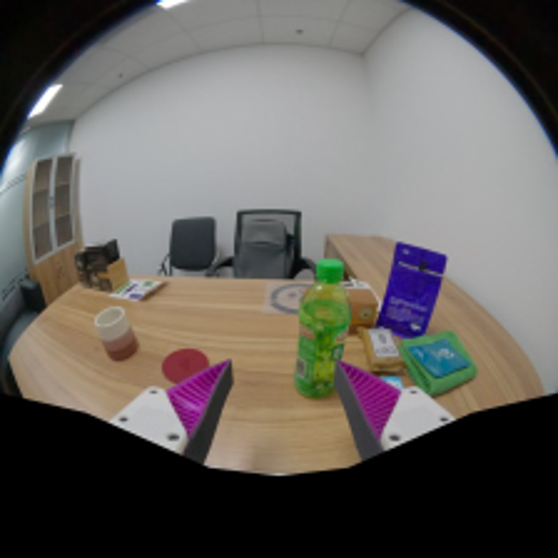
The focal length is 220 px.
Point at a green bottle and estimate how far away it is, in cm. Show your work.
Pixel: (322, 332)
Opposite edges: (300, 327), (348, 330)
Apparent size = sqrt((348 - 300)^2 + (330 - 327)^2) = 48 px
True size ≈ 5.6 cm
Depth = focal length * true size / apparent size = 220 * 5.6 / 48 = 25.7 cm
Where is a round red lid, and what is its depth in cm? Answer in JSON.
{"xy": [190, 364], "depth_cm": 33.7}
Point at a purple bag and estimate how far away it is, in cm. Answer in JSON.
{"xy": [412, 287], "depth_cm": 38.5}
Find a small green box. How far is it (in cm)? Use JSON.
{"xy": [424, 379], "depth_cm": 26.7}
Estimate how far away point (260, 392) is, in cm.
29.8
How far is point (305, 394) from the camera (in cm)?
28.2
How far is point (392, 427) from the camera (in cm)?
6.1
